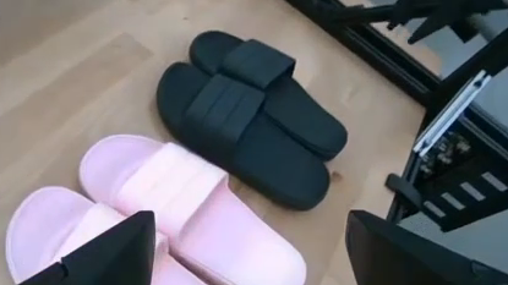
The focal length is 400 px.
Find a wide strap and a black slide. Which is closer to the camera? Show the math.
Wide strap: at (174, 181), depth: about 37.8 cm
Black slide: at (231, 56), depth: about 49.3 cm
Comparison: 37.8 < 49.3
Closer: wide strap
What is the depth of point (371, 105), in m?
0.632
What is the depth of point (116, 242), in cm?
8.3
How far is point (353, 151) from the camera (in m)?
0.566
